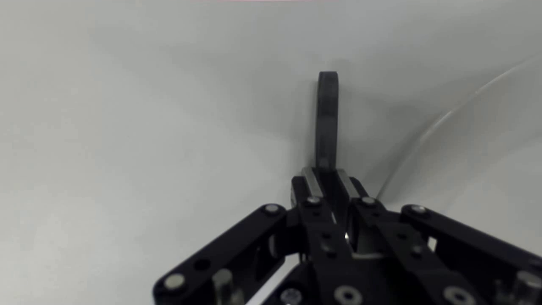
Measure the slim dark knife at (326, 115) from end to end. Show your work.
Real size ≈ 5.3 cm
Edge pixels: (324, 168), (328, 71)
Apparent size = √((328 − 324)² + (168 − 71)²) = 97 px
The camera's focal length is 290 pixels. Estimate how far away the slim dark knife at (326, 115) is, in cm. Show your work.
Distance = focal length × real size / apparent size = 290 × 5.3 / 97 = 15.8 cm
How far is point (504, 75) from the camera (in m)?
0.15
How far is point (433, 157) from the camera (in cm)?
16.1
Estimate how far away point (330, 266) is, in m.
0.08
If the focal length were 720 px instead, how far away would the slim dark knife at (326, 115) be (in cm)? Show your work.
Distance = focal length × real size / apparent size = 720 × 5.3 / 97 = 39.3 cm
